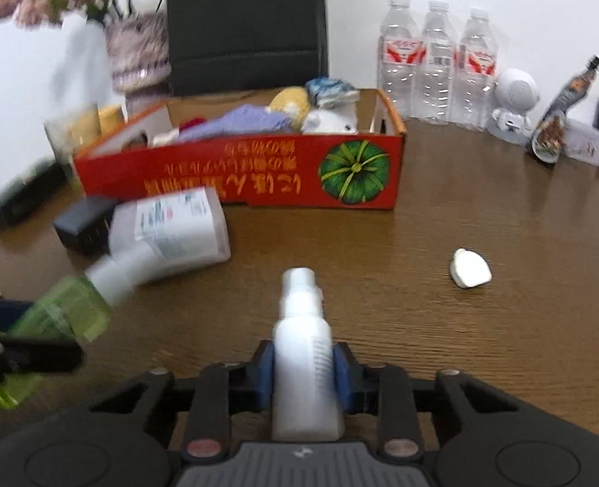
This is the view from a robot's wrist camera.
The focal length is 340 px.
**Question:** Depth comparison between the small black box at (x=83, y=225) and the surface at (x=506, y=161): which is farther?
**Answer:** The surface at (x=506, y=161).

**Question:** Need to know the nearer one: the white plastic spray bottle at (x=304, y=351) or the surface at (x=253, y=114).
**Answer:** The white plastic spray bottle at (x=304, y=351).

**Question:** How far would I have to move to get from the white plastic spray bottle at (x=304, y=351) to the small black box at (x=83, y=225) in a straight line, in centimetres?
**Answer:** 23.6 centimetres.

**Question:** distance from camera to the surface at (x=495, y=260), in centimetres?
**Answer:** 23.0 centimetres.

**Question:** Find the distance between the surface at (x=260, y=325) and the camera. (Unit: centimetres)
**Answer:** 19.3 centimetres.

**Question:** Please tell me the depth of the surface at (x=508, y=225) as seen from the camera. (Unit: centimetres)
**Answer:** 26.8 centimetres.

